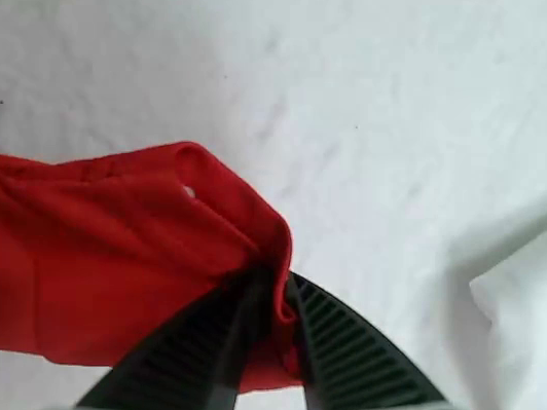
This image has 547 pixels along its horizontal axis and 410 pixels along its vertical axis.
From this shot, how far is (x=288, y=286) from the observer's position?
0.13m

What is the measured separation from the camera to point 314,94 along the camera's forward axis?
19.5 centimetres

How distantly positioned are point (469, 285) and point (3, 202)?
19.1cm

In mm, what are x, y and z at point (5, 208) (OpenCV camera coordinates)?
(-85, 1, 154)

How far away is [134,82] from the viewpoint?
0.624ft

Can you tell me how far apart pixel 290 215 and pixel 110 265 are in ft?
0.26

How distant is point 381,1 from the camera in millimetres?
192

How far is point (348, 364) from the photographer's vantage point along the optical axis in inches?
3.71

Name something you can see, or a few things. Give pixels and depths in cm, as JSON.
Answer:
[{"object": "red shirt", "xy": [115, 250], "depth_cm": 15.3}]

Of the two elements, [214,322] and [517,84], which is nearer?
[214,322]

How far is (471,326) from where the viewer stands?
216 millimetres

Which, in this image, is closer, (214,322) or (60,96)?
(214,322)

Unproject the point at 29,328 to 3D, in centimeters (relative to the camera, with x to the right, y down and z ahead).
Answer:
(-8.0, 4.1, 15.7)

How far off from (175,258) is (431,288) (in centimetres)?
12.3

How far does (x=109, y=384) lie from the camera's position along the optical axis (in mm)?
89

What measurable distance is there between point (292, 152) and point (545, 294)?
0.12 meters

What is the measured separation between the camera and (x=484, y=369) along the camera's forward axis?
21.9 centimetres

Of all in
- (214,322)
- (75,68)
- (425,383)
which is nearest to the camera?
(425,383)
